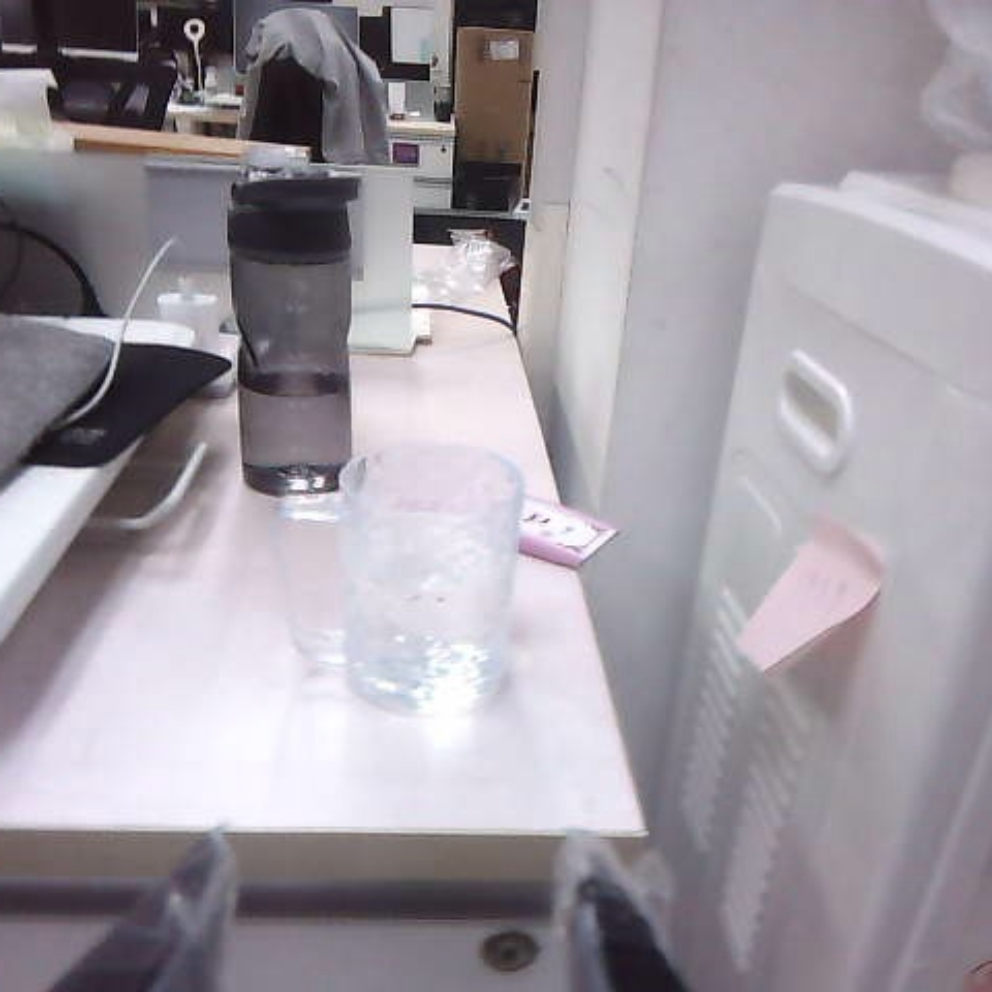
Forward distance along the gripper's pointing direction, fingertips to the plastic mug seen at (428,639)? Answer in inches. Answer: about 9.2in
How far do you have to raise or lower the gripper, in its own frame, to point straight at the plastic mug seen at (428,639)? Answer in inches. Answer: down by 5.9in
